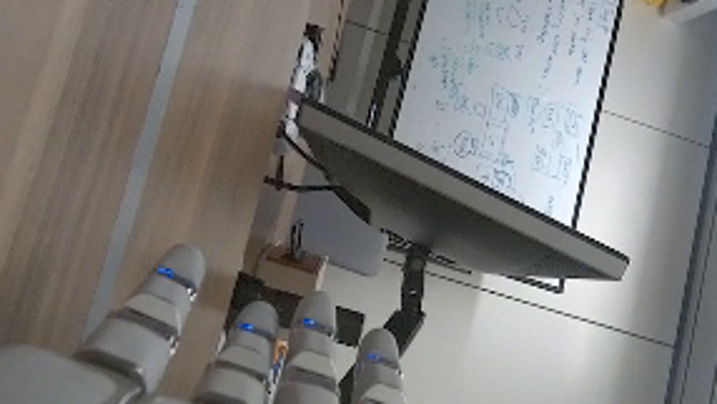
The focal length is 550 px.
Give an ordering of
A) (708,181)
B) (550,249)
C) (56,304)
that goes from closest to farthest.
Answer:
(56,304) → (550,249) → (708,181)

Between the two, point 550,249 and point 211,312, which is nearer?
point 211,312

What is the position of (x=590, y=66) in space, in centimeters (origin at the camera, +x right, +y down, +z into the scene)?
(96.2, -50.4, 229.4)

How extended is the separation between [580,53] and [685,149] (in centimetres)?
66.0

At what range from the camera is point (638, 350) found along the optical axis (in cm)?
218.4

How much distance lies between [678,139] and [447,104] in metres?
1.104

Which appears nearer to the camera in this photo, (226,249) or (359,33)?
(226,249)

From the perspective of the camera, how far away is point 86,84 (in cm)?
21.6

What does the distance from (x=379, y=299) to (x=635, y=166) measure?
127.3 centimetres

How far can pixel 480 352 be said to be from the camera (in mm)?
2184

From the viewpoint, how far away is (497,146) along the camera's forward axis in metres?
2.201

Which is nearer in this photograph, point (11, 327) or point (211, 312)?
point (11, 327)

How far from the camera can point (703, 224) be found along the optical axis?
2.303m

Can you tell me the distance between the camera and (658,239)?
7.573ft

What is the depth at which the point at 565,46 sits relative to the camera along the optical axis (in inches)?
91.12

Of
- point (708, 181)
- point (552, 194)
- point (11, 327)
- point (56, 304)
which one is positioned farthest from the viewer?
point (708, 181)

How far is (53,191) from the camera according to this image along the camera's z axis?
0.681ft

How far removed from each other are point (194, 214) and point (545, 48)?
221.1cm

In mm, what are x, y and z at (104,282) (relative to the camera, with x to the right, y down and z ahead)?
(-112, 35, 260)

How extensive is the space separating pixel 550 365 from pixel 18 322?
2.249m

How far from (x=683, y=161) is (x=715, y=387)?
0.962 m

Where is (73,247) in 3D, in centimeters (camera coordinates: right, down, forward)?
(-10.8, 1.8, 22.8)

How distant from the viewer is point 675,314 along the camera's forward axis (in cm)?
222.5
